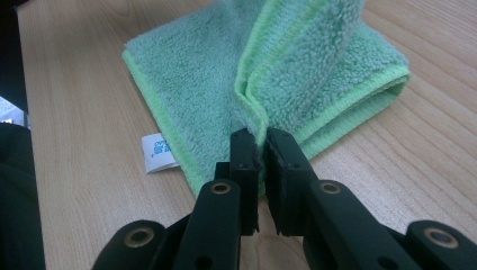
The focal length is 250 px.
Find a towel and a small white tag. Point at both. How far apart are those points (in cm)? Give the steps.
Towel: at (255, 64), depth ≈ 10.5 cm
Small white tag: at (160, 160), depth ≈ 12.5 cm
Offset across the image ≈ 6.4 cm
Depth offset = 12.5 - 10.5 = 2.0 cm
Distance = √(offset across the image² + depth offset²) = √(6.4² + 2.0²) = 6.7 cm
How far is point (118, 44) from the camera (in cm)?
19.5
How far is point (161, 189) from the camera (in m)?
0.13
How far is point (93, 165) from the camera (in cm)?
14.3
